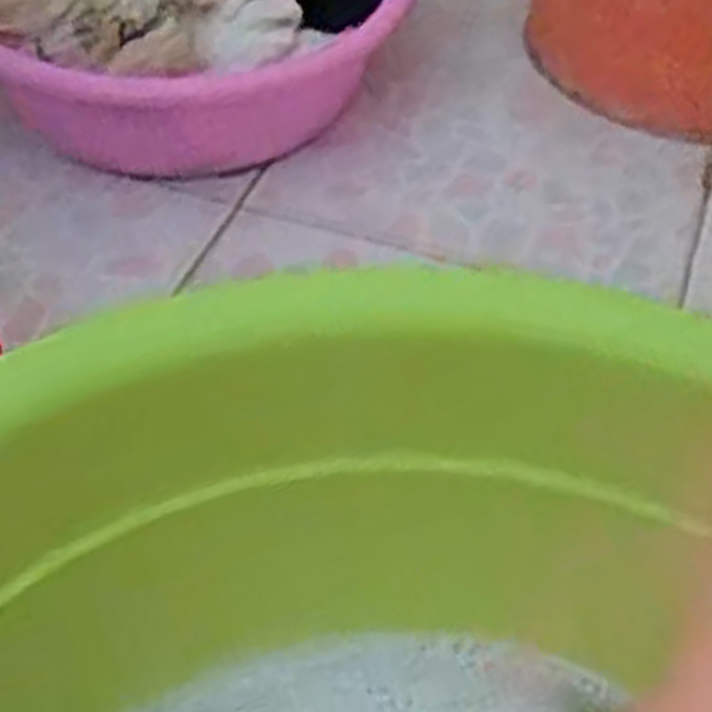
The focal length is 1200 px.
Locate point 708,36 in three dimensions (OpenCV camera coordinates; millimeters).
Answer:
(268, -244, 902)

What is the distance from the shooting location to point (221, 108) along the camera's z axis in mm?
752

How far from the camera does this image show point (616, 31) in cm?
89.0

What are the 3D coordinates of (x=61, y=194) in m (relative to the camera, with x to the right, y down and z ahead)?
(-0.193, -0.106, 0.777)

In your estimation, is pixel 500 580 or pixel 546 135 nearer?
pixel 500 580

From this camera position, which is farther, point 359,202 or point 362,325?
point 359,202

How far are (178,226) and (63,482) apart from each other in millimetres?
389

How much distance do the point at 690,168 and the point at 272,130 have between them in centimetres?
30.9

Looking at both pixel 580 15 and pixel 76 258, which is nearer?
pixel 76 258

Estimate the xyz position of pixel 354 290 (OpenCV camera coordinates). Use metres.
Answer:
(-0.001, -0.025, 0.457)

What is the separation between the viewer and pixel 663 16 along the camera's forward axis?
2.923ft

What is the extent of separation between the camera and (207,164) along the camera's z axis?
2.614 ft

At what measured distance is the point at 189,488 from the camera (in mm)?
451

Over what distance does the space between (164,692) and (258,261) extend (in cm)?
33.7

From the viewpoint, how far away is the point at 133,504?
44.3 cm

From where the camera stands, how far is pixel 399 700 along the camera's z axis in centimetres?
50.2

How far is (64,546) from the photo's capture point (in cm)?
43.3

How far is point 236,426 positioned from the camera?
1.470 feet

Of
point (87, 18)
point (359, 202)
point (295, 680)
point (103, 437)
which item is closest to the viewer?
point (103, 437)

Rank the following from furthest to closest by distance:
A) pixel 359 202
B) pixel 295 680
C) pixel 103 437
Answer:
pixel 359 202 → pixel 295 680 → pixel 103 437

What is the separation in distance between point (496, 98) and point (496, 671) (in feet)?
1.706

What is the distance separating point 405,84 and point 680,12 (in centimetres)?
21.4

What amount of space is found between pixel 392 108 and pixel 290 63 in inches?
4.65
